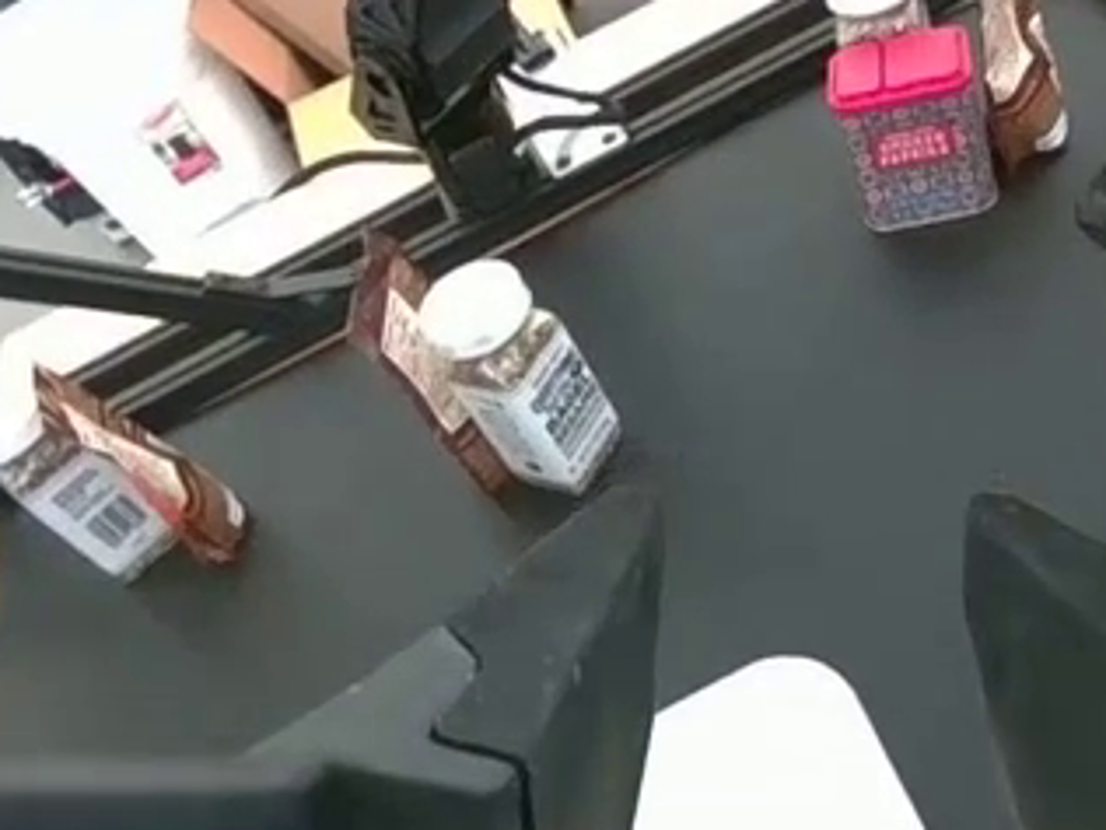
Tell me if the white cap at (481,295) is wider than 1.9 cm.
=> Yes.
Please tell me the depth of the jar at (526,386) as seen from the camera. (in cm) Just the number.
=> 46.6
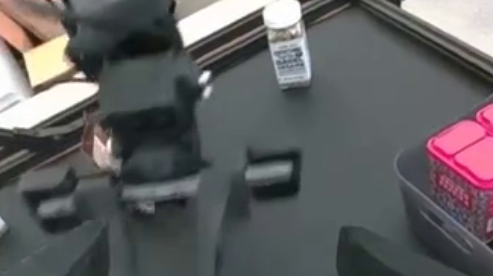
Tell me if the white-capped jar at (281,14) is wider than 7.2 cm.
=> No.
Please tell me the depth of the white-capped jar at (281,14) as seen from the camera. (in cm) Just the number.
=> 59.0
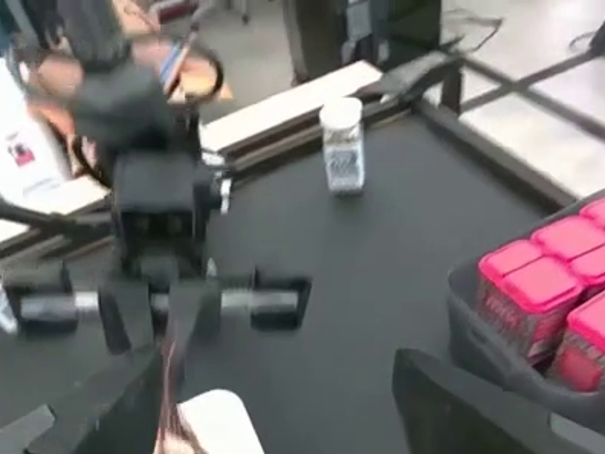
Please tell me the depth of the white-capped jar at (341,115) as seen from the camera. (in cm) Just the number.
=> 56.7
